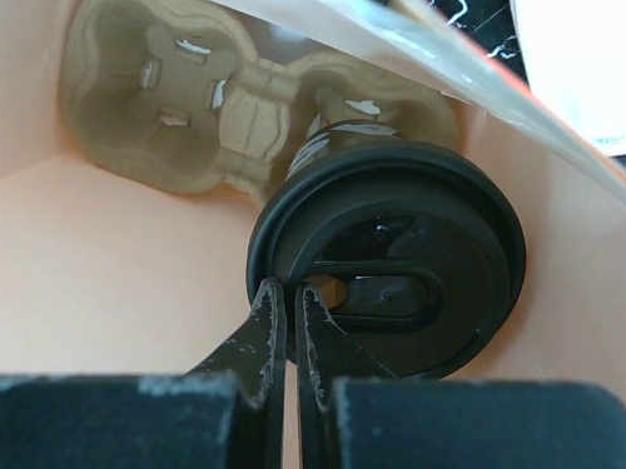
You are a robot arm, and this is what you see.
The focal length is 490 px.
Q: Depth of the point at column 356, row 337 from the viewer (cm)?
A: 15.7 centimetres
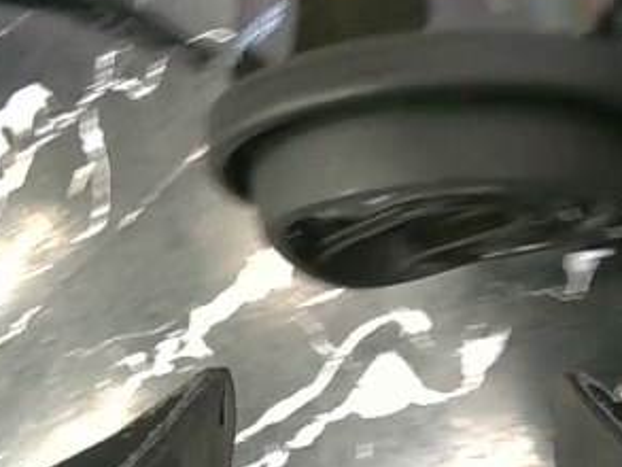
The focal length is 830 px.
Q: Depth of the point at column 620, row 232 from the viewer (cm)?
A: 18.7 centimetres
